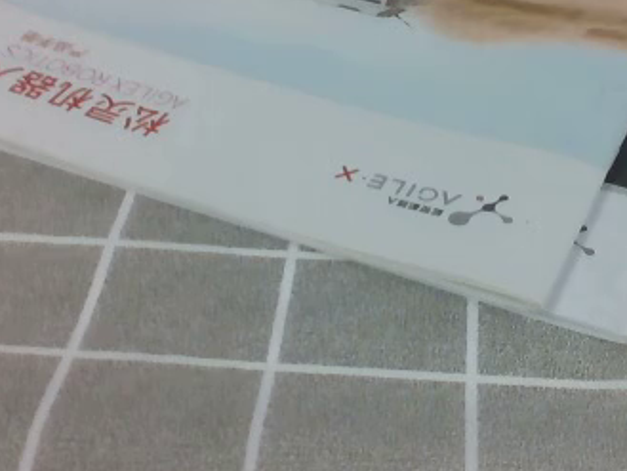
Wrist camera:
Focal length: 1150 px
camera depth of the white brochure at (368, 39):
38.3 cm
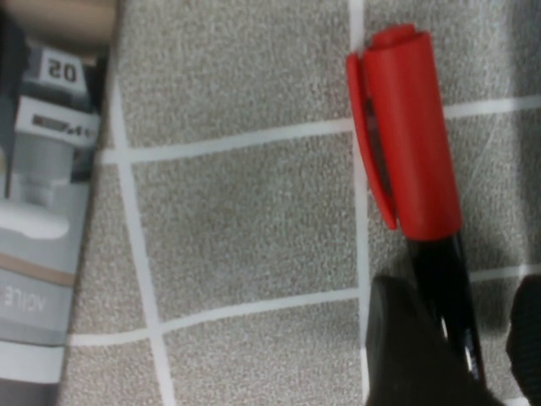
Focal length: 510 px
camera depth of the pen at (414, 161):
9.7 cm
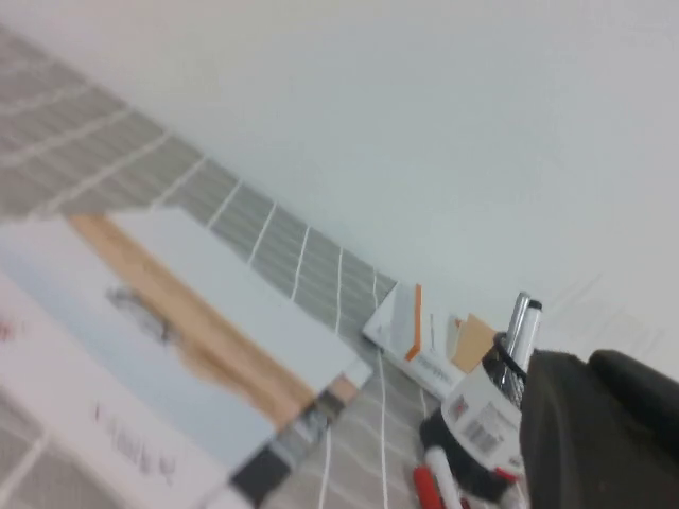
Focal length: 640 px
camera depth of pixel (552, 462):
9.9 cm
